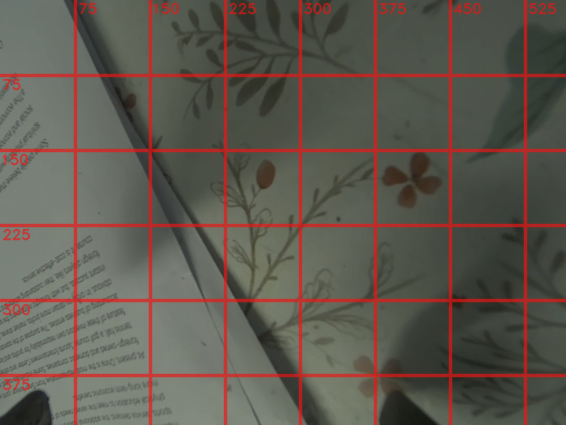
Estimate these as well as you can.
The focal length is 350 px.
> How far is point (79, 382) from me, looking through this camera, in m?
Maybe 0.147m.
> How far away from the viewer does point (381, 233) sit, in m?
Approximately 0.103m.
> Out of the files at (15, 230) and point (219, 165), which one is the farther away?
The files at (15, 230) is farther.
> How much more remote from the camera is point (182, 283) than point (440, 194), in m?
Point (182, 283) sits 0.023m further back.
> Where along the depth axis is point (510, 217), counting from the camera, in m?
Around 0.095m.
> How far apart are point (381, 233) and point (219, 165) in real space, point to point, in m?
It comes to 0.051m.
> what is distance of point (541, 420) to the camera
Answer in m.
Roughly 0.103m from the viewpoint.
